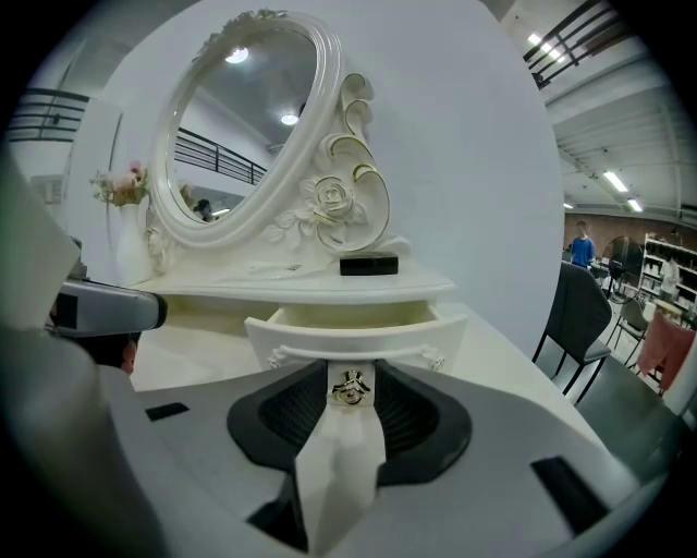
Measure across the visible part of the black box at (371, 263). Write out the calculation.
Actual size: about 6.1 cm
Opposite edges: (340, 263), (398, 263)
Apparent size = 398 - 340 = 58 px
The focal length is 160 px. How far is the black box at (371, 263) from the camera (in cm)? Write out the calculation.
Depth = focal length * actual size / apparent size = 160 * 6.1 / 58 = 16.8 cm
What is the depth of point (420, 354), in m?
0.11
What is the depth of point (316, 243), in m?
0.26
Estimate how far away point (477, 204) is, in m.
0.24
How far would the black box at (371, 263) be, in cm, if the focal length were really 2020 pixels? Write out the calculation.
Depth = focal length * actual size / apparent size = 2020 * 6.1 / 58 = 212.4 cm
